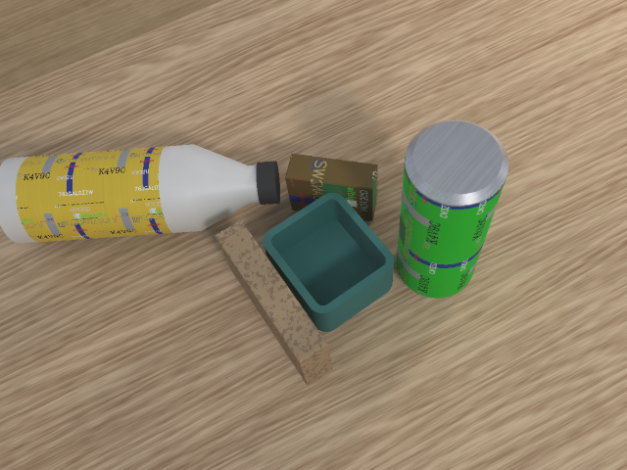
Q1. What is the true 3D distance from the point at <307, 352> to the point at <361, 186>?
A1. 122 millimetres

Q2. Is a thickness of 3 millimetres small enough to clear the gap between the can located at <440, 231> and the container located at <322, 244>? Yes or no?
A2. Yes

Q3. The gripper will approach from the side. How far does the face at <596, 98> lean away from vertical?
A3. 90 deg

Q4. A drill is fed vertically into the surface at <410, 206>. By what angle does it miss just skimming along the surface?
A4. 0 deg

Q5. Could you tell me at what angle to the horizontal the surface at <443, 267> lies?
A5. 90 deg

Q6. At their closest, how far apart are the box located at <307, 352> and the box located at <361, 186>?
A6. 45 millimetres

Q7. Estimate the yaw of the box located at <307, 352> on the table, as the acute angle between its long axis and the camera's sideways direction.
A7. 57 deg

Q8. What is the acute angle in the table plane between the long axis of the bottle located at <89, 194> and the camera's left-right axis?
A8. 2 deg

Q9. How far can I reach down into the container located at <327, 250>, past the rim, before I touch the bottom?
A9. 31 millimetres

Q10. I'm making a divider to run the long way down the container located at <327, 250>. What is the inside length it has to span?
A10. 61 millimetres

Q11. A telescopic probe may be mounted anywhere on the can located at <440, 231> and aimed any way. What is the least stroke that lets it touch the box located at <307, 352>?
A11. 73 millimetres

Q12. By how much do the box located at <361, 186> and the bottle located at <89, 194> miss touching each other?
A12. 7 millimetres

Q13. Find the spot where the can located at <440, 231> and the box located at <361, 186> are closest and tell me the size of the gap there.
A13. 28 millimetres

